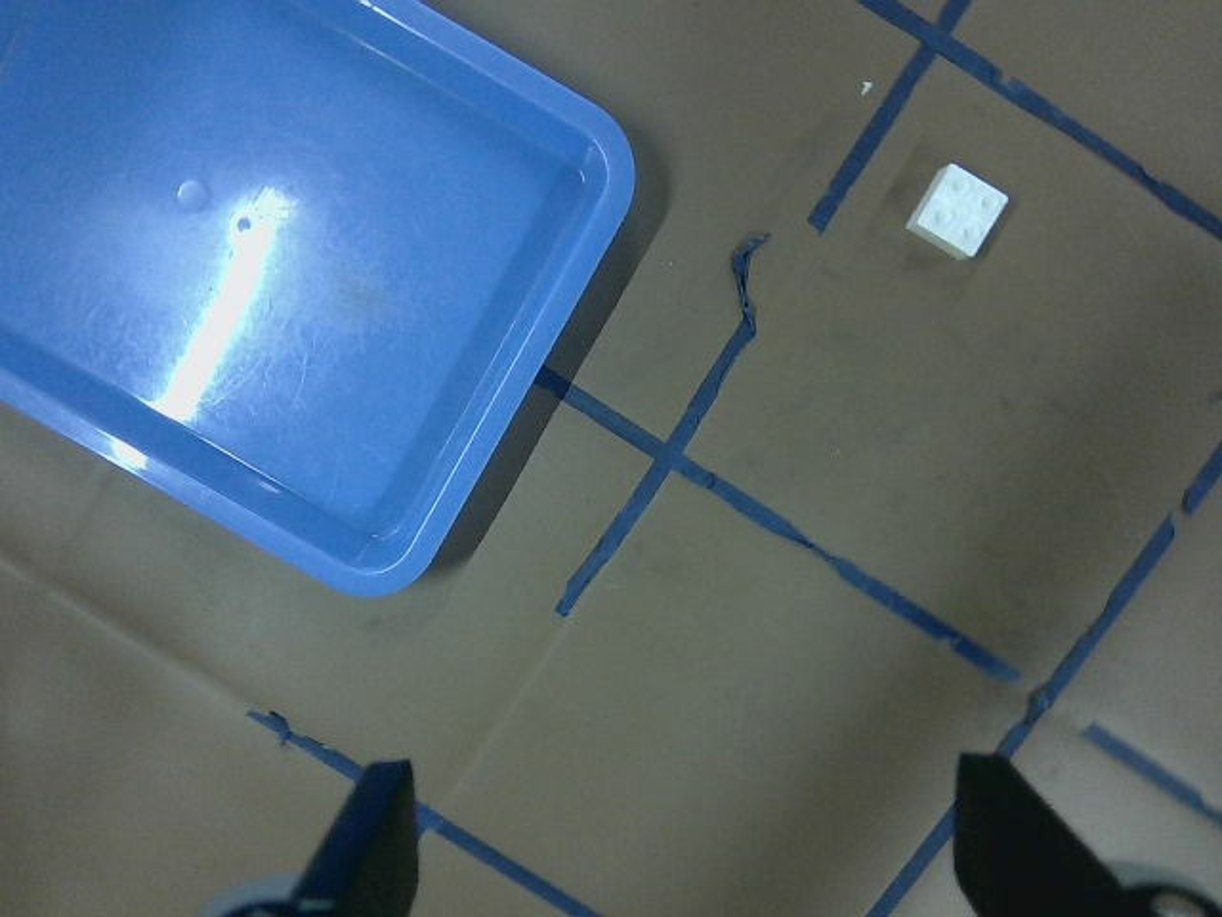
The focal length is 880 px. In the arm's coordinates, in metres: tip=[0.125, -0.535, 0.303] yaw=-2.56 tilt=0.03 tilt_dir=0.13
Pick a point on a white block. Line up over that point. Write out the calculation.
White block: at (961, 205)
Going straight down, the gripper lands at: (658, 525)
Offset right in the picture ≈ 0.144 m
Offset up in the picture ≈ 0.155 m
Picture right, in the arm's axes = (cos(yaw), sin(yaw)) = (cos(-2.56), sin(-2.56)) = (-0.836, -0.549)
Picture up, in the arm's axes = (-sin(yaw), cos(yaw)) = (0.549, -0.836)
Move = offset right × picture right + offset up × picture up = 0.144 × (-0.836, -0.549) + 0.155 × (0.549, -0.836) = (-0.035, -0.209) m
New position = tip + move = (0.125, -0.535) + (-0.035, -0.209) = (0.090, -0.744) m
Distance to move = √((-0.035)² + (-0.209)²) = 0.212 m
Lined up before moving (within 0.02 m)? 0.212 ≥ 0.02, so no
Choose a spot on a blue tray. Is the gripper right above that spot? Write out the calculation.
Blue tray: at (308, 230)
Going straight down, the gripper lands at: (658, 525)
Offset right in the picture ≈ -0.175 m
Offset up in the picture ≈ 0.154 m
Picture right, in the arm's axes = (cos(yaw), sin(yaw)) = (cos(-2.56), sin(-2.56)) = (-0.836, -0.549)
Picture up, in the arm's axes = (-sin(yaw), cos(yaw)) = (0.549, -0.836)
Move = offset right × picture right + offset up × picture up = -0.175 × (-0.836, -0.549) + 0.154 × (0.549, -0.836) = (0.231, -0.033) m
New position = tip + move = (0.125, -0.535) + (0.231, -0.033) = (0.356, -0.568) m
Distance to move = √(0.231² + (-0.033)²) = 0.233 m
Lined up (within 0.02 m)? 0.233 ≥ 0.02, so no
